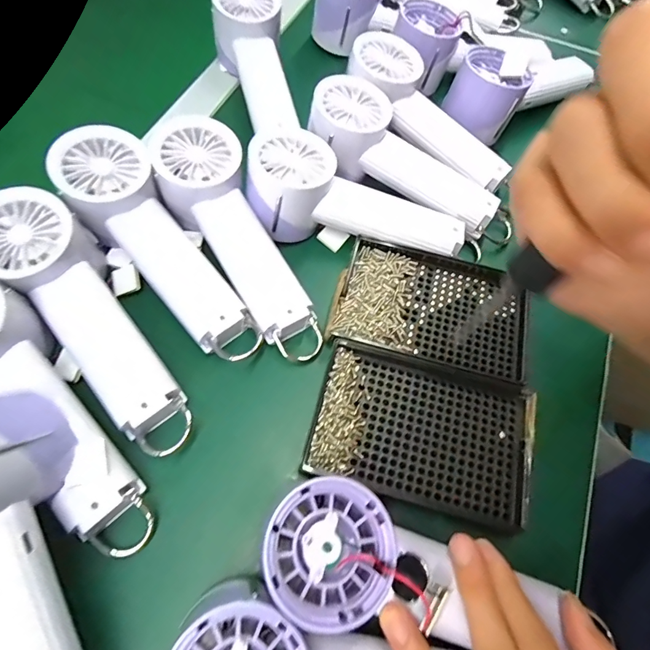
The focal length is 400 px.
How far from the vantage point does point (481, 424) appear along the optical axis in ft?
0.882

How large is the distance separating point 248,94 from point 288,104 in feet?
0.132

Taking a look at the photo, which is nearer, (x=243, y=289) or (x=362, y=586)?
(x=362, y=586)

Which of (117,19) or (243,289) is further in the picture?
(117,19)

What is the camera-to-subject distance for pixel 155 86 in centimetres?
100.8

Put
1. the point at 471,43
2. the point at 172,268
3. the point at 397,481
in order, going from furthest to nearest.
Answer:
the point at 471,43 > the point at 172,268 > the point at 397,481

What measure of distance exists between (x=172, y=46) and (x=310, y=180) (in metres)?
0.954

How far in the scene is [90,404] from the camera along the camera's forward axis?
25.6cm

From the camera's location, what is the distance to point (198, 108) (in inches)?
15.57

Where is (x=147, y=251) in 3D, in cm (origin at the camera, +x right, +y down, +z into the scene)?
(-12.7, -5.3, 28.9)

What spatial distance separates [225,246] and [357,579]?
22.6 centimetres

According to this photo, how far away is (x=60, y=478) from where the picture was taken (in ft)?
0.702

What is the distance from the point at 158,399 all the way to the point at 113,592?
0.346 ft

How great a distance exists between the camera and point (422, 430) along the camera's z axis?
26.4 cm

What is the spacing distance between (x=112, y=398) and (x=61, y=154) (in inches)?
6.68

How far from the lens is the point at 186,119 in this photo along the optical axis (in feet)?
0.978

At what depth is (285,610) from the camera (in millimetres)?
177

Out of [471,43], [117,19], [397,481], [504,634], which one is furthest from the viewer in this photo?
[117,19]

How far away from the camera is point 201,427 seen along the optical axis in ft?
0.926

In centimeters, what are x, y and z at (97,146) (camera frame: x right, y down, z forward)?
(-16.1, -12.6, 28.5)

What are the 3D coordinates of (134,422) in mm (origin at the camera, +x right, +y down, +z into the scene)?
(-114, 58, 242)

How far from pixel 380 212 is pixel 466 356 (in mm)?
128

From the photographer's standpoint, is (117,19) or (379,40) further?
(117,19)
